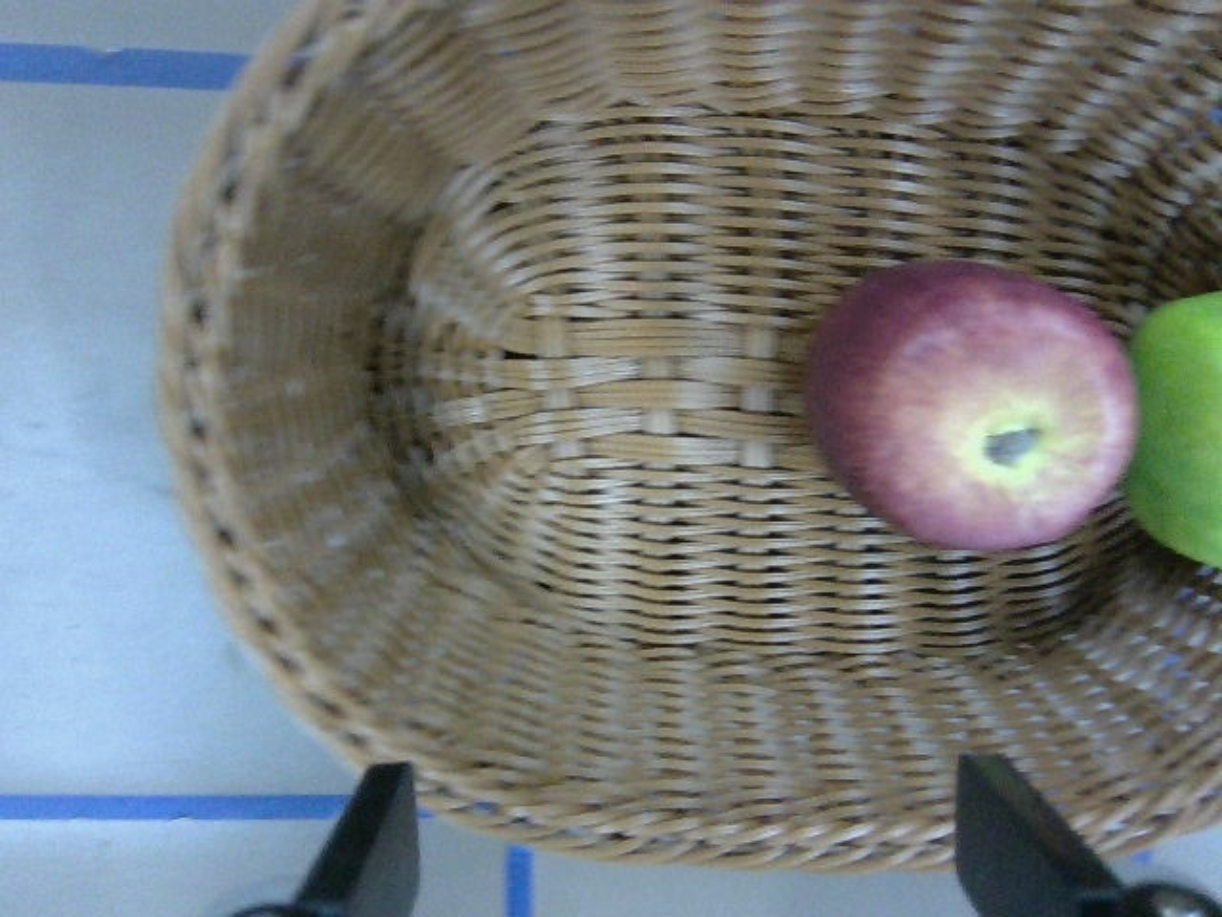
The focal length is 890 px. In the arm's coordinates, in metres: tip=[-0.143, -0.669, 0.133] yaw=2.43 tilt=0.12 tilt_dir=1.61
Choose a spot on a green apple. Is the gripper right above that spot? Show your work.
Green apple: pixel (1173, 486)
Spot straight below the gripper: (626, 577)
Offset right in the image ≈ 0.140 m
Offset up in the image ≈ 0.034 m
Image right, in the arm's axes = (cos(yaw), sin(yaw)) = (cos(2.43), sin(2.43)) = (-0.757, 0.653)
Image up, in the arm's axes = (-sin(yaw), cos(yaw)) = (-0.653, -0.757)
Move = offset right × image right + offset up × image up = 0.140 × (-0.757, 0.653) + 0.034 × (-0.653, -0.757) = (-0.128, 0.066) m
Target = tip + move = (-0.143, -0.669) + (-0.128, 0.066) = (-0.271, -0.603) m
Length of the move = √((-0.128)² + 0.066²) = 0.144 m
Lined up (within 0.02 m)? 0.144 ≥ 0.02, so no
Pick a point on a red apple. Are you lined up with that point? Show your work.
Red apple: pixel (974, 396)
Spot straight below the gripper: (626, 577)
Offset right in the image ≈ 0.075 m
Offset up in the image ≈ 0.061 m
Image right, in the arm's axes = (cos(yaw), sin(yaw)) = (cos(2.43), sin(2.43)) = (-0.757, 0.653)
Image up, in the arm's axes = (-sin(yaw), cos(yaw)) = (-0.653, -0.757)
Move = offset right × image right + offset up × image up = 0.075 × (-0.757, 0.653) + 0.061 × (-0.653, -0.757) = (-0.097, 0.003) m
Target = tip + move = (-0.143, -0.669) + (-0.097, 0.003) = (-0.240, -0.666) m
Length of the move = √((-0.097)² + 0.003²) = 0.097 m
Lined up (within 0.02 m)? 0.097 ≥ 0.02, so no
